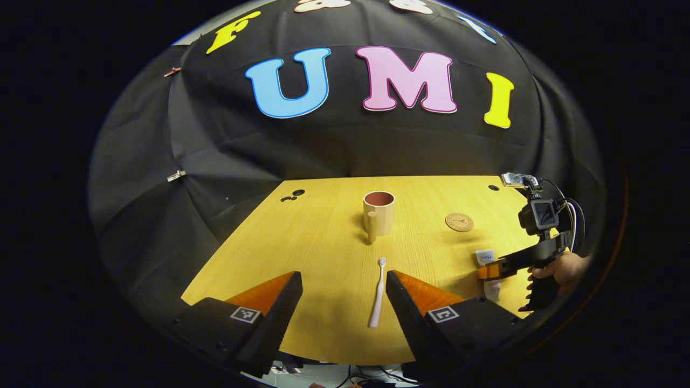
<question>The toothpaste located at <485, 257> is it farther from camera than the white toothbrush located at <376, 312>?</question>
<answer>Yes.</answer>
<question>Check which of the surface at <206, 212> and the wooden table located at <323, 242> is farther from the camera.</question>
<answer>surface at <206, 212></answer>
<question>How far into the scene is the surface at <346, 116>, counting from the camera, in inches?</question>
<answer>21.7</answer>
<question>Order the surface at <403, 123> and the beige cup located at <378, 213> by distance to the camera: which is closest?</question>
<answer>beige cup located at <378, 213></answer>
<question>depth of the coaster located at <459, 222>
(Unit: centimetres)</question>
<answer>41.4</answer>
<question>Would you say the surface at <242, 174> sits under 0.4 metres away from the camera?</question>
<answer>No.</answer>
